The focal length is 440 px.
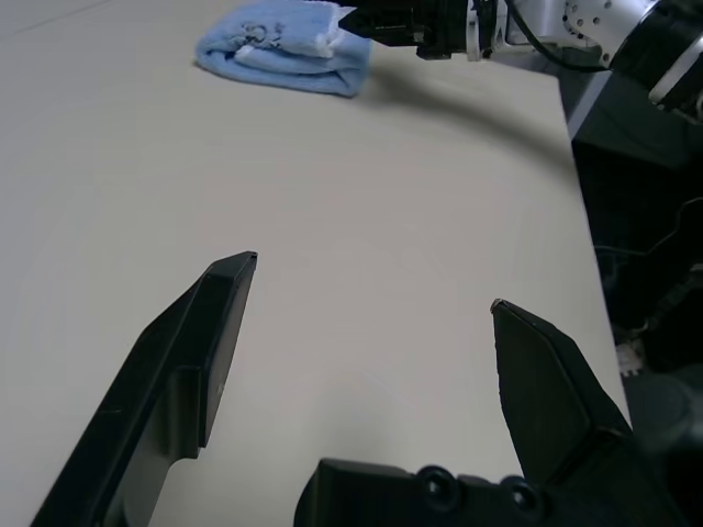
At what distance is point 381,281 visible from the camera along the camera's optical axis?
27.5cm

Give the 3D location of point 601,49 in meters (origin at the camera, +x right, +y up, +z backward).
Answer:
(0.199, 0.172, -0.341)

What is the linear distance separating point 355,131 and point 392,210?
125mm

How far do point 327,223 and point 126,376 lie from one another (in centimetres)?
24.3

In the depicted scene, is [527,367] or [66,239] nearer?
[527,367]

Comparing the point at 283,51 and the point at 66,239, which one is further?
the point at 283,51

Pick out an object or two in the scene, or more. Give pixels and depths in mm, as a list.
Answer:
- towel (289, 49): 442 mm

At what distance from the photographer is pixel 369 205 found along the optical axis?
1.086 feet

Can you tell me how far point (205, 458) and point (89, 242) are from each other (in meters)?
0.16

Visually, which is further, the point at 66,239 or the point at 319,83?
the point at 319,83

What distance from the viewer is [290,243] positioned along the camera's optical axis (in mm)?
293

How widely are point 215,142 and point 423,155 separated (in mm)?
184

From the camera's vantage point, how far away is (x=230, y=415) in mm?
203

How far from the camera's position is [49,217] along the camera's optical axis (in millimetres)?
276

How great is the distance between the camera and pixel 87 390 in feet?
0.64

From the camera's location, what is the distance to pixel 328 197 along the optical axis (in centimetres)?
33.6

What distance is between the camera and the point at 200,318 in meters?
0.09

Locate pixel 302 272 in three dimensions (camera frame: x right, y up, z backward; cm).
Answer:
(-3.1, -0.4, -27.4)
